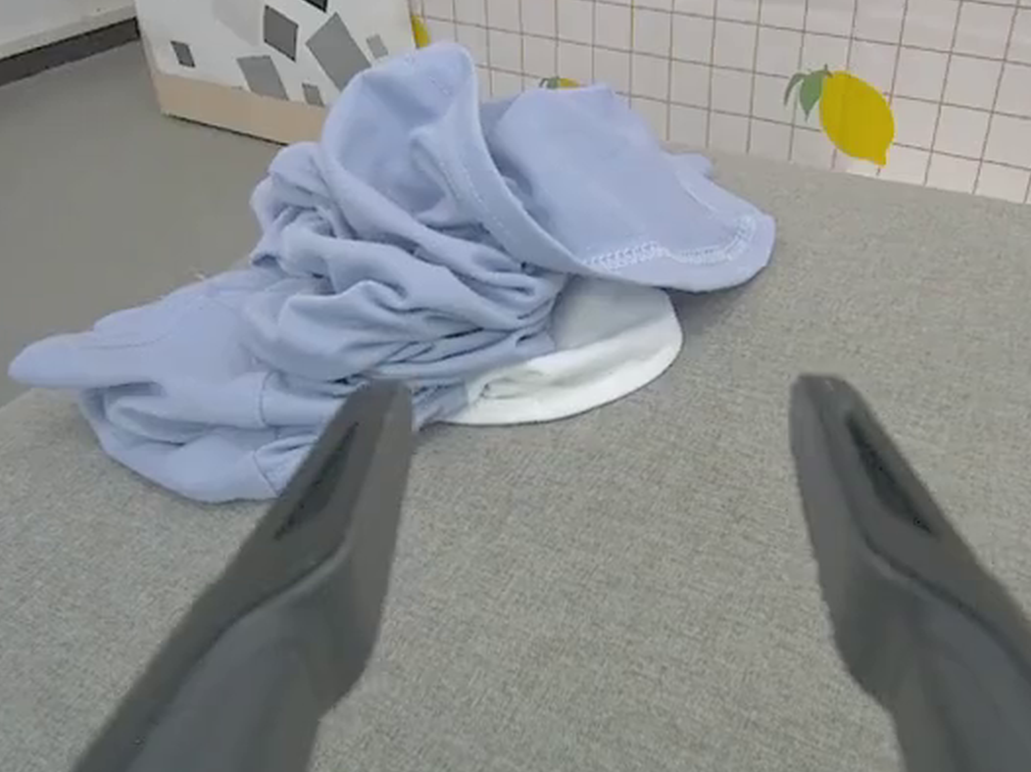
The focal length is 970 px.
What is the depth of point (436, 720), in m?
0.239
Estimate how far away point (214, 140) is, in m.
1.431
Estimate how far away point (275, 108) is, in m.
1.356
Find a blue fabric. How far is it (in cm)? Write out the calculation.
Pixel: (459, 196)
Edge pixels: (79, 393), (649, 133)
Span in the image = sqrt((649 - 79)^2 + (393 - 133)^2) = 626 px
Physical span ≈ 21.1 cm
Depth = focal length * physical span / span in the image = 970 * 21.1 / 626 = 32.7 cm
